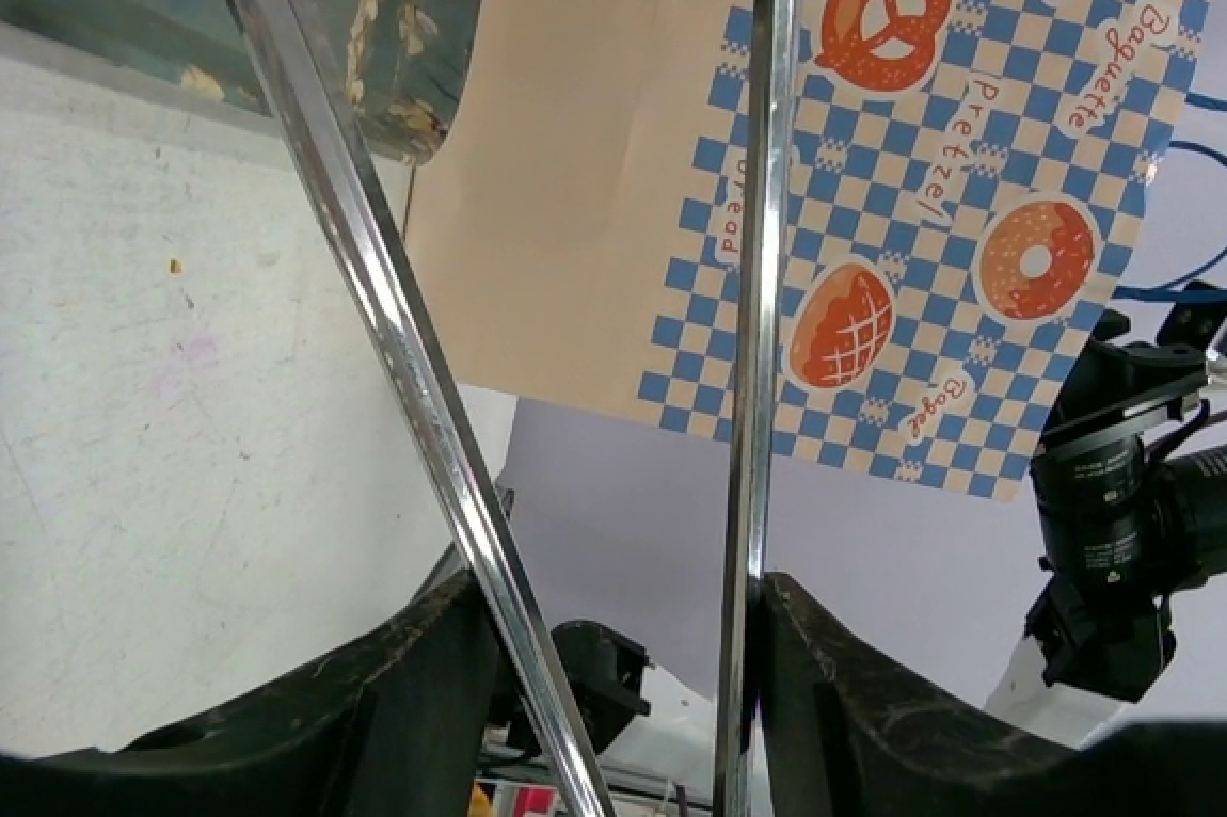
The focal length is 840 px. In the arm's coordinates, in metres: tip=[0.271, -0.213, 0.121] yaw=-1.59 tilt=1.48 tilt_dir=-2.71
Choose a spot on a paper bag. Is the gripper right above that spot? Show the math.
Paper bag: pixel (991, 111)
Going straight down, the gripper lands at: (13, 469)
Gap right in the picture ~ 0.104 m
Gap up in the picture ~ -0.220 m, ignoring height (the point only appears above the landing spot because of the viewpoint)
Picture right, in the arm's axes = (cos(yaw), sin(yaw)) = (cos(-1.59), sin(-1.59)) = (-0.019, -1.000)
Picture up, in the arm's axes = (-sin(yaw), cos(yaw)) = (1.000, -0.019)
Move = gap right * picture right + gap up * picture up = 0.104 * (-0.019, -1.000) + (-0.220) * (1.000, -0.019) = (-0.222, -0.100) m
Target = tip + move = (0.271, -0.213) + (-0.222, -0.100) = (0.049, -0.313) m
Length of the move = sqrt((-0.222)**2 + (-0.100)**2) = 0.243 m
Lined up (within 0.02 m)? 0.243 >= 0.02, so no
